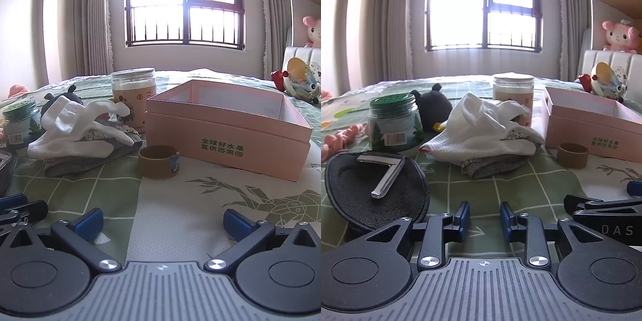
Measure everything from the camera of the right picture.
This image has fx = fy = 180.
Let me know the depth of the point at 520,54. 1892 mm
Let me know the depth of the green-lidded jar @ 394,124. 210 mm
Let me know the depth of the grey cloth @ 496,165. 207 mm
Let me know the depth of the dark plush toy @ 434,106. 297 mm
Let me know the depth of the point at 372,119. 207 mm
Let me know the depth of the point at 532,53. 1885 mm
